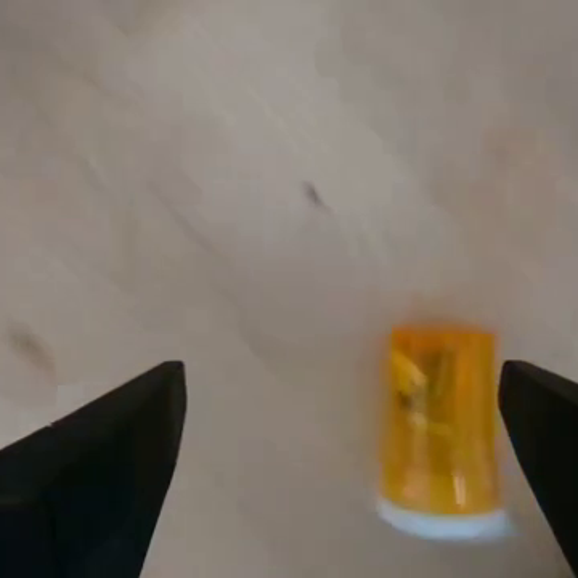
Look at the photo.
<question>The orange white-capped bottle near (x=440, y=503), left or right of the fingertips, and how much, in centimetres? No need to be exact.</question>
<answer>Right by 5 cm</answer>
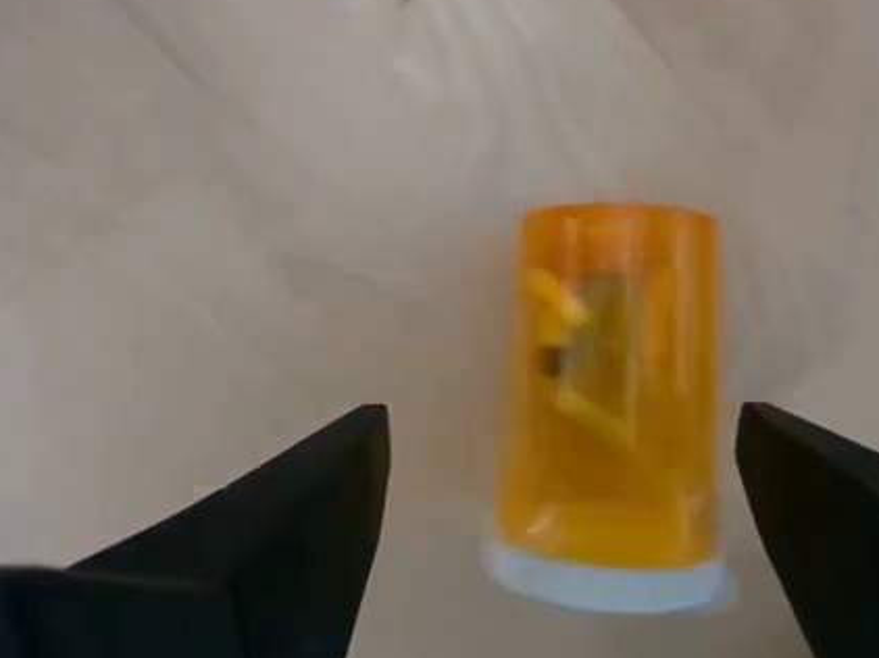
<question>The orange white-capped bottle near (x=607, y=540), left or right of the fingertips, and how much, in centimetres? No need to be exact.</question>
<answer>Right by 1 cm</answer>
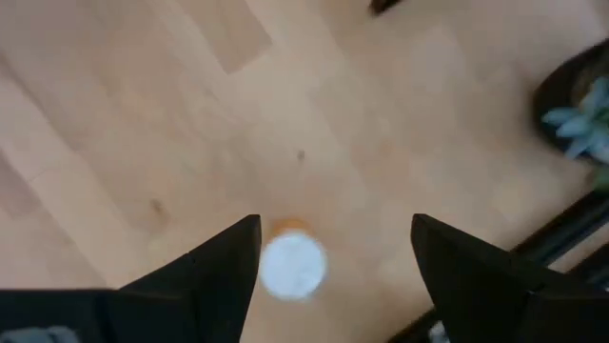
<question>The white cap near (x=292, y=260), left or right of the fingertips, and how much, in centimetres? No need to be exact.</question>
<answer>Left by 2 cm</answer>
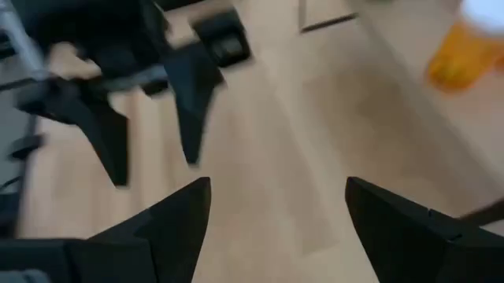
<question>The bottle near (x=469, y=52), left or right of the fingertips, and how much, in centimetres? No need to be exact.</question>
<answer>Right by 15 cm</answer>
